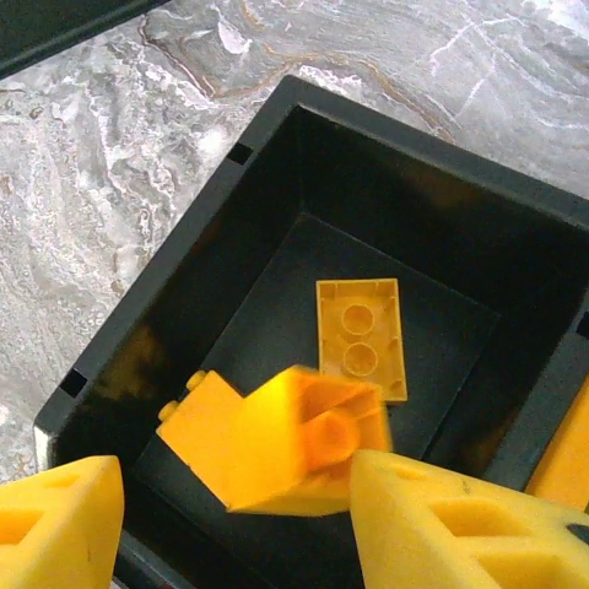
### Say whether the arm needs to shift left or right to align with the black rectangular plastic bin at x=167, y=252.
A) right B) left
B)

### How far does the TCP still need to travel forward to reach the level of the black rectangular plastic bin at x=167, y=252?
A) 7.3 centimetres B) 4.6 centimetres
A)

